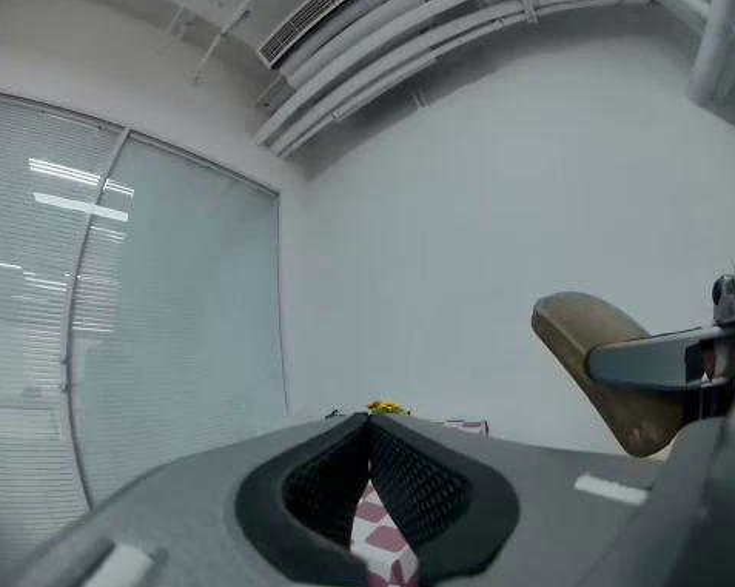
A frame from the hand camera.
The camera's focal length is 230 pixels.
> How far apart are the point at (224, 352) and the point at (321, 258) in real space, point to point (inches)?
Straight line: 33.9 inches.
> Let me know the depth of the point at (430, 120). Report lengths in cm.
Its depth is about 123.4 centimetres.
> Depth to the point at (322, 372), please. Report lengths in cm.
Looks like 141.5 centimetres.
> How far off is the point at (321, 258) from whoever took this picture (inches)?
62.2 inches or so.
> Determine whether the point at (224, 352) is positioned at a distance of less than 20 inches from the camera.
nope
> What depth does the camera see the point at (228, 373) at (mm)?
About 1028 millimetres.
